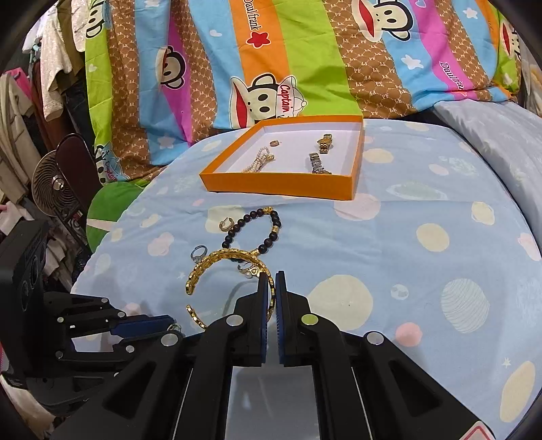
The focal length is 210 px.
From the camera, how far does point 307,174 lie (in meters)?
0.208

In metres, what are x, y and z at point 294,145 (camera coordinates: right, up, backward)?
(0.038, 0.141, -0.335)

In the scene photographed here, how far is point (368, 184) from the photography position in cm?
22.0

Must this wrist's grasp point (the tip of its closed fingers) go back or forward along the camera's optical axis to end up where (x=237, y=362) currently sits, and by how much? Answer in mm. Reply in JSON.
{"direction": "back", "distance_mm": 63}

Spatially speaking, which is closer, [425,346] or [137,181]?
[425,346]

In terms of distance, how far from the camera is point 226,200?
0.270m

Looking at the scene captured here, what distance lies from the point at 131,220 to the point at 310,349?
1.227ft

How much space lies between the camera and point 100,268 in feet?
0.826

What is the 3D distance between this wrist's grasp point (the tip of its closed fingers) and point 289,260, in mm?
52

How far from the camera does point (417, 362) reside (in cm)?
9.0

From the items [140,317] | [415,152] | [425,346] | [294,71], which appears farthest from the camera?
[294,71]

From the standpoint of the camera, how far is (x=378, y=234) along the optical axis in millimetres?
171

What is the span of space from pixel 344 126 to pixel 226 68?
1.286 ft

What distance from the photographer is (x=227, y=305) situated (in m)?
0.164

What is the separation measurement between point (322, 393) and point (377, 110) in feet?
1.793

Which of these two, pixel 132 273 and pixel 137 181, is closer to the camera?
pixel 132 273

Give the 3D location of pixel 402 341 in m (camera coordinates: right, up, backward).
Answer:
(0.086, -0.075, -0.104)

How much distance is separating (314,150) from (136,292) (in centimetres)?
31.5

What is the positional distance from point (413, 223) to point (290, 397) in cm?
17.8

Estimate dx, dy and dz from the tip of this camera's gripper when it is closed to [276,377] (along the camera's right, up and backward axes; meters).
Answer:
(0.001, -0.063, 0.016)

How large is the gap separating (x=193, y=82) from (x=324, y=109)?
460mm

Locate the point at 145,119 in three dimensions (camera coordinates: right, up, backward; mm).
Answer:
(-403, 344, -511)

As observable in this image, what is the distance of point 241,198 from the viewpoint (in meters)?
0.263

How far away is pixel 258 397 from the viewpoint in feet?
0.345

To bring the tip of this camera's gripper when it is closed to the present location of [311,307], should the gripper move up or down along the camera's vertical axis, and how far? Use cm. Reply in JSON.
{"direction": "down", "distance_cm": 2.2}

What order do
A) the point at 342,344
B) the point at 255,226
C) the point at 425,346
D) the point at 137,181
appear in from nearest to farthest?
the point at 342,344
the point at 425,346
the point at 255,226
the point at 137,181

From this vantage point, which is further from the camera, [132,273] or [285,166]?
[285,166]
